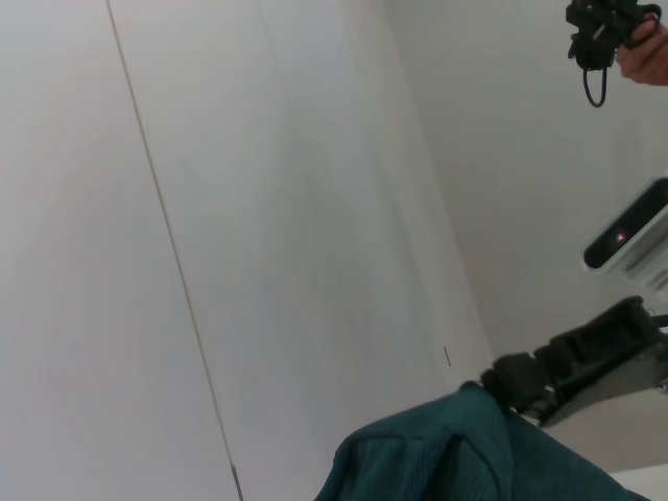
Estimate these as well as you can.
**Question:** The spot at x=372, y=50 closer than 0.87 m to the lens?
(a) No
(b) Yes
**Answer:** a

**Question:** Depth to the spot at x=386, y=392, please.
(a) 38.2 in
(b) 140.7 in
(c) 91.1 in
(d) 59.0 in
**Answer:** a

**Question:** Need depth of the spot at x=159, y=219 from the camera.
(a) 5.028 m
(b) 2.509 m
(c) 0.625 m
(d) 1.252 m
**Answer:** c

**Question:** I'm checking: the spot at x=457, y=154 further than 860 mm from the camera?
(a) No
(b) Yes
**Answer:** b

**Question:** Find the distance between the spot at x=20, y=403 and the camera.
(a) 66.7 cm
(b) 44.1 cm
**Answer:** b

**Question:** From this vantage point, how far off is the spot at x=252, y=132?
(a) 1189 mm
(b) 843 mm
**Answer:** b

